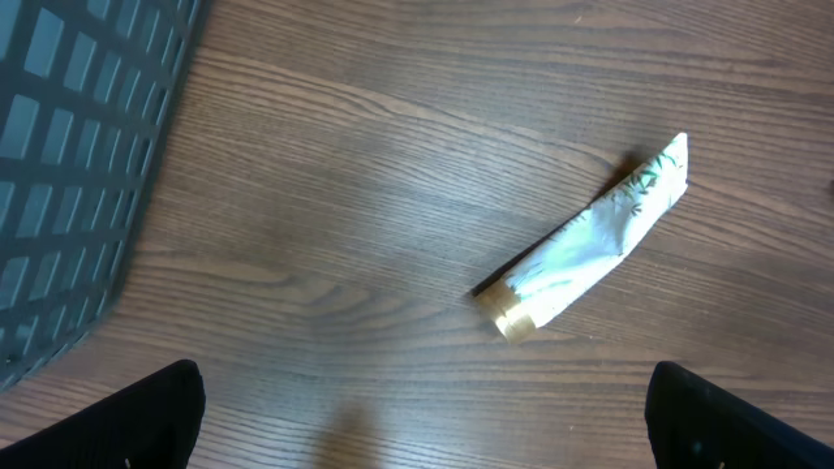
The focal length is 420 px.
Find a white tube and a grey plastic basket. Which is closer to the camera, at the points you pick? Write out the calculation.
White tube: pixel (580, 253), depth ≈ 33.9 cm
Grey plastic basket: pixel (97, 54), depth ≈ 20.2 cm
Depths: 20.2 < 33.9
Answer: grey plastic basket
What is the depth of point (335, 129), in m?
0.342
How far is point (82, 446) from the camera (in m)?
0.062
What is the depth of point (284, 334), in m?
0.346
